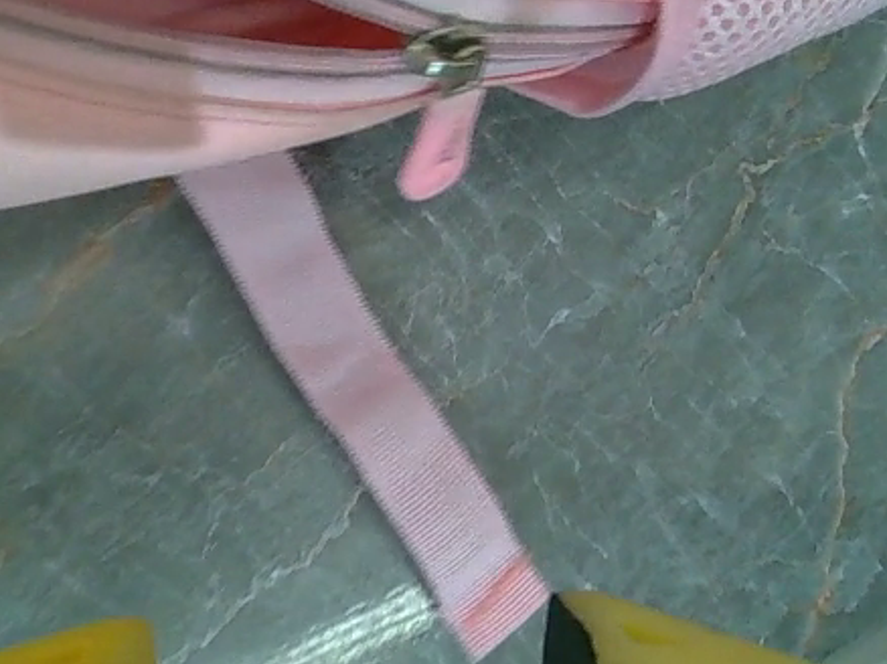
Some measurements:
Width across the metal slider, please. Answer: about 1.2 cm
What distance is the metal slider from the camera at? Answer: about 12.8 cm
